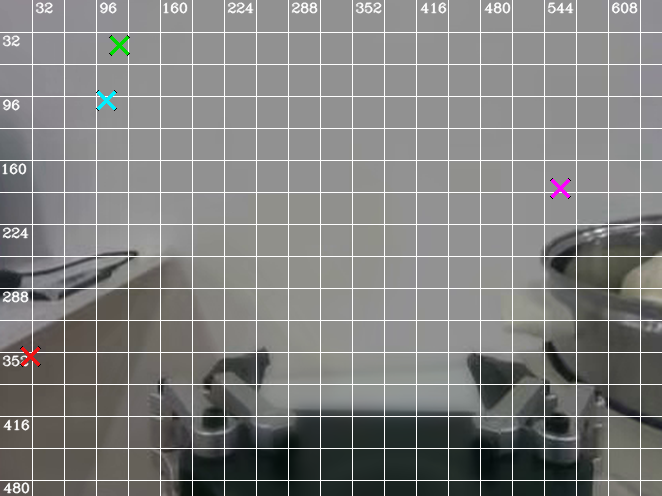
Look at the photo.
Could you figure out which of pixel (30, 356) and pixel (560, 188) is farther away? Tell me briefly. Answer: Comparing pixel (30, 356) with pixel (560, 188), the object at greater depth is pixel (30, 356).
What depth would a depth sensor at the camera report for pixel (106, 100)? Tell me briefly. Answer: Along the camera's viewing axis, pixel (106, 100) is 726 mm out.
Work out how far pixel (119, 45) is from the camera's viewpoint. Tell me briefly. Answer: The range from the camera to pixel (119, 45) is 710 mm.
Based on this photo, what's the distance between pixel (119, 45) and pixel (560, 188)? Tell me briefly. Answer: Measured point to point, pixel (119, 45) and pixel (560, 188) are 619 mm apart.
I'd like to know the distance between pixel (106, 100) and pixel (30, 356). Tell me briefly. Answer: As the crow flies, pixel (106, 100) to pixel (30, 356) is 413 mm.
